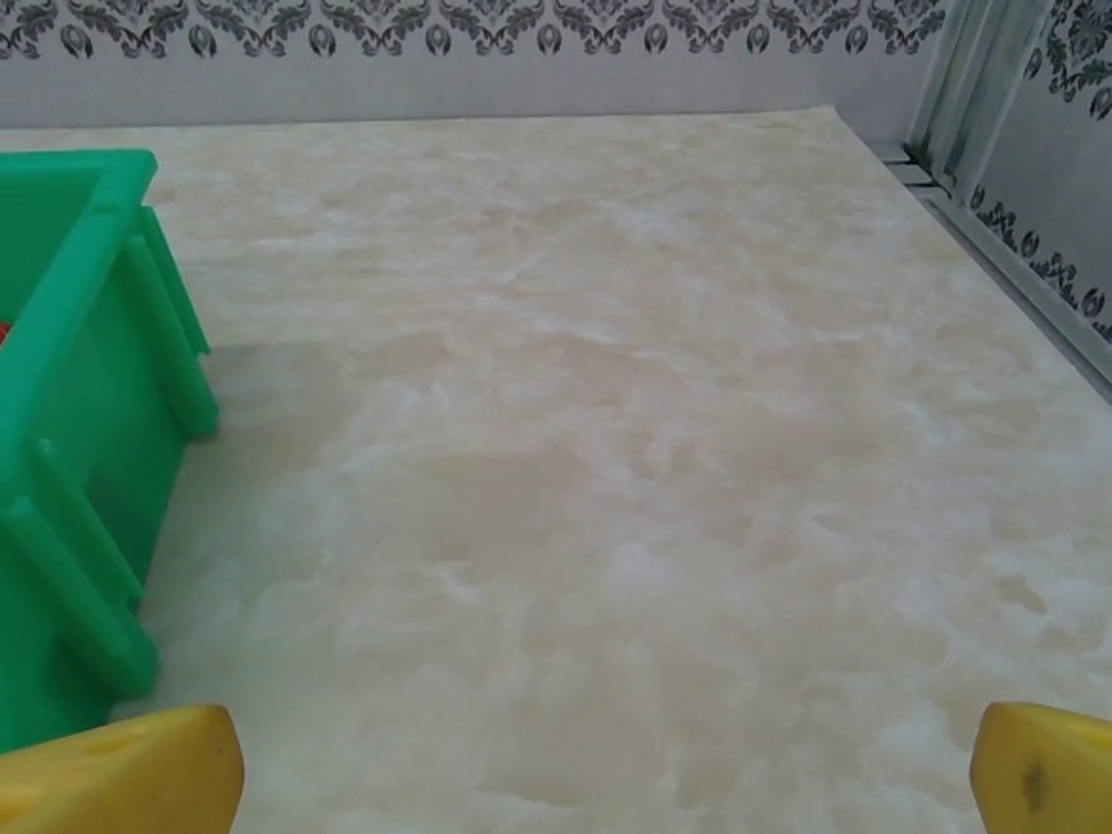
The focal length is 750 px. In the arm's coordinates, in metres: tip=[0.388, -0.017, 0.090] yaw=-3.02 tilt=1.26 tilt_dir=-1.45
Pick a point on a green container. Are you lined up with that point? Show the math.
Green container: at (106, 396)
Spot straight below the gripper: below the image
Gap right in the image ≈ -0.122 m
Gap up in the image ≈ 0.099 m
Image right, in the arm's axes = (cos(yaw), sin(yaw)) = (cos(-3.02), sin(-3.02)) = (-0.993, -0.121)
Image up, in the arm's axes = (-sin(yaw), cos(yaw)) = (0.121, -0.993)
Move = gap right · image right + gap up · image up = -0.122 · (-0.993, -0.121) + 0.099 · (0.121, -0.993) = (0.133, -0.084) m
Goal = tip + move = (0.388, -0.017) + (0.133, -0.084) = (0.521, -0.101) m
Distance to move = √(0.133² + (-0.084)²) = 0.157 m
Lined up (within 0.02 m)? 0.157 ≥ 0.02, so no
